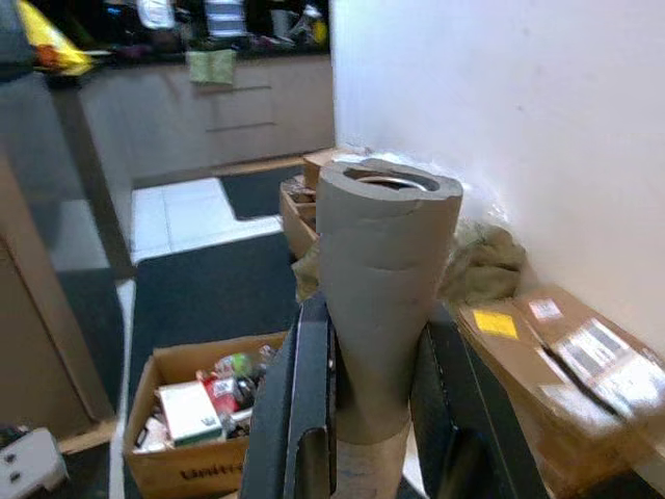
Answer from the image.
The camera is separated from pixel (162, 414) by 1017 millimeters.
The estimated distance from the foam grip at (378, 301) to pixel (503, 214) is 1220 millimeters.
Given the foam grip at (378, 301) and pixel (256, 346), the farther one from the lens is pixel (256, 346).
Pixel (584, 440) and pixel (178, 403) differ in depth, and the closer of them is pixel (584, 440).
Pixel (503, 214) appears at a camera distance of 1194 millimeters.
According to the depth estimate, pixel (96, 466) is 1043 millimeters from the camera.
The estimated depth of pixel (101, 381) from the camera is 1079 millimeters.
